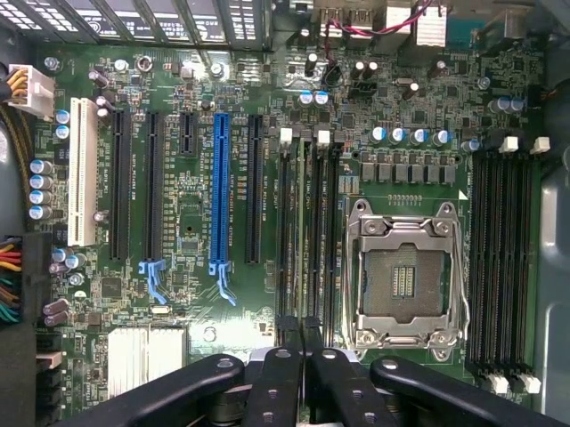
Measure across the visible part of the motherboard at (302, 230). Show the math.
True size ≈ 31.9 cm
Opposite edges: (37, 230), (537, 231)
Apparent size = sqrt((537 - 37)^2 + (231 - 230)^2) = 500 px
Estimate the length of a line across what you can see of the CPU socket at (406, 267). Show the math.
True size ≈ 8.3 cm
Opposite edges: (404, 347), (408, 216)
Apparent size = sqrt((408 - 404)^2 + (347 - 216)^2) = 131 px
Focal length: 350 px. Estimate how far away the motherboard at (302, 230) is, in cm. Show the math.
Depth = focal length * true size / apparent size = 350 * 31.9 / 500 = 22.3 cm
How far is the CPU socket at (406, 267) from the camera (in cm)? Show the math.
Depth = focal length * true size / apparent size = 350 * 8.3 / 131 = 22.2 cm
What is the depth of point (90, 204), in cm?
20.9
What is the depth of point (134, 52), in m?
0.216
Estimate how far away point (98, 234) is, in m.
0.217
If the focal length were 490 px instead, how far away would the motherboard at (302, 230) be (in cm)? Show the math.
Depth = focal length * true size / apparent size = 490 * 31.9 / 500 = 31.3 cm
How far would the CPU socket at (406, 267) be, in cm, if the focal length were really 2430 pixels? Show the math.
Depth = focal length * true size / apparent size = 2430 * 8.3 / 131 = 154.0 cm
